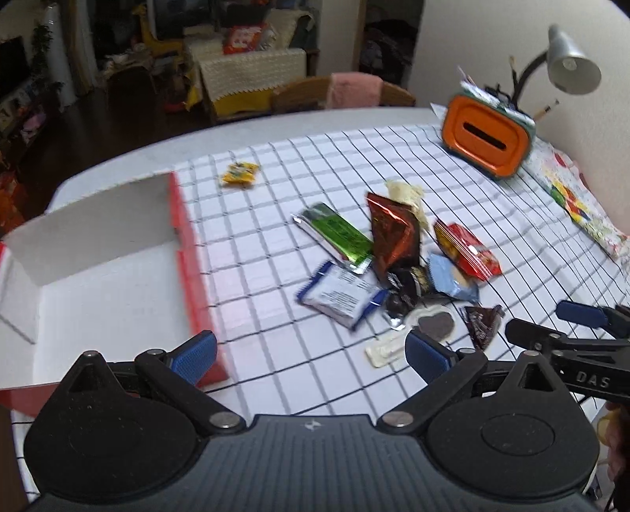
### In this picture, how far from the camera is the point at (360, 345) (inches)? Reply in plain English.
About 11.8 inches.

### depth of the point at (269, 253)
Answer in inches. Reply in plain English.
It's roughly 14.4 inches from the lens.

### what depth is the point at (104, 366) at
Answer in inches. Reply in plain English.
2.9 inches or so.

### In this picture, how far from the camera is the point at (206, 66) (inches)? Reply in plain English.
Looks like 57.0 inches.

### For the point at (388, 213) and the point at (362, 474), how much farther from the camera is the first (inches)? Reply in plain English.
The gap is 11.1 inches.

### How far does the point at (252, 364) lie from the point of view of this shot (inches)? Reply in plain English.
11.0 inches, roughly.

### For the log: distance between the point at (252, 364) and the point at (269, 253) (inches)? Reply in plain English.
It's about 5.7 inches.

